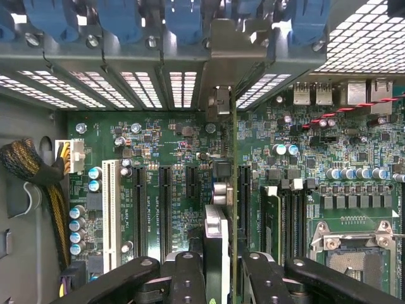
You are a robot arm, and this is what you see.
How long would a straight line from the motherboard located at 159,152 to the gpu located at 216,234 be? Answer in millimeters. 93 mm
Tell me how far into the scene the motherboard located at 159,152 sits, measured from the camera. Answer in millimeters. 196 mm
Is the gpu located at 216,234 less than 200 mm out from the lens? yep
